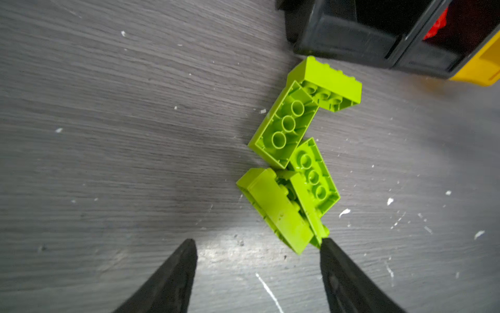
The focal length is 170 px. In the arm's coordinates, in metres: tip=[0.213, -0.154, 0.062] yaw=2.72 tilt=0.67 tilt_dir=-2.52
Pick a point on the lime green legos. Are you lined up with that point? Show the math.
Lime green legos: at (292, 162)
Going straight down, the gripper lands at: (230, 222)
Error right in the picture ≈ 0.052 m
Error up in the picture ≈ 0.046 m
Picture right, in the arm's axes = (cos(yaw), sin(yaw)) = (cos(2.72), sin(2.72)) = (-0.912, 0.409)
Picture up, in the arm's axes = (-sin(yaw), cos(yaw)) = (-0.409, -0.912)
Move = error right · picture right + error up · picture up = 0.052 · (-0.912, 0.409) + 0.046 · (-0.409, -0.912) = (-0.066, -0.021) m
New position = tip + move = (0.213, -0.154) + (-0.066, -0.021) = (0.147, -0.175) m
Distance to move = √((-0.066)² + (-0.021)²) = 0.069 m
Lined up (within 0.02 m)? 0.069 ≥ 0.02, so no
